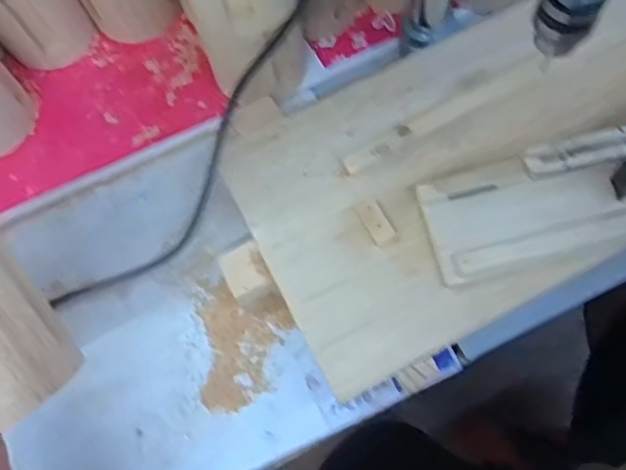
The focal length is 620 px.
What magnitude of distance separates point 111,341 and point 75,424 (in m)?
0.061

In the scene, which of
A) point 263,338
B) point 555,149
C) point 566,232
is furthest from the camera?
point 263,338

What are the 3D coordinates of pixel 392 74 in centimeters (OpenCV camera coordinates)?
(6.4, -12.9, 49.7)

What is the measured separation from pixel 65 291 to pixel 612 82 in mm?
449

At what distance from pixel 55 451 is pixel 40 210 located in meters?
0.185

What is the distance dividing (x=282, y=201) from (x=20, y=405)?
0.214 m

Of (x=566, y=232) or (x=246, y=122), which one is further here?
(x=246, y=122)

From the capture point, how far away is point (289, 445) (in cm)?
43.1

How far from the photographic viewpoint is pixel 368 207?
44.6 cm

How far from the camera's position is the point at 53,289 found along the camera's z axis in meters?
0.487

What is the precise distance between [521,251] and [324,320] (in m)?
0.141

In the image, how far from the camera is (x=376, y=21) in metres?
0.543

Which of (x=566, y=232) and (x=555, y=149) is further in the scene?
(x=566, y=232)

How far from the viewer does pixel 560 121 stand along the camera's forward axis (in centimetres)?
46.5

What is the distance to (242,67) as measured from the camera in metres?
0.456

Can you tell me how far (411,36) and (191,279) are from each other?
26.1 centimetres

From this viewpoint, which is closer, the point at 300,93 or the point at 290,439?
the point at 290,439

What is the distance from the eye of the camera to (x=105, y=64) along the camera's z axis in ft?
1.809

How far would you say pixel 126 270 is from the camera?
1.599 ft

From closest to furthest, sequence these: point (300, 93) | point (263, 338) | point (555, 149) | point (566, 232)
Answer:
point (555, 149)
point (566, 232)
point (263, 338)
point (300, 93)

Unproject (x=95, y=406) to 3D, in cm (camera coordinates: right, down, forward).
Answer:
(-15.3, 12.1, 44.6)

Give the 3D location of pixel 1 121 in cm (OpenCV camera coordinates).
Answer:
(-24.5, -8.9, 49.5)

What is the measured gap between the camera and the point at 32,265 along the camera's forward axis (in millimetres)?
490
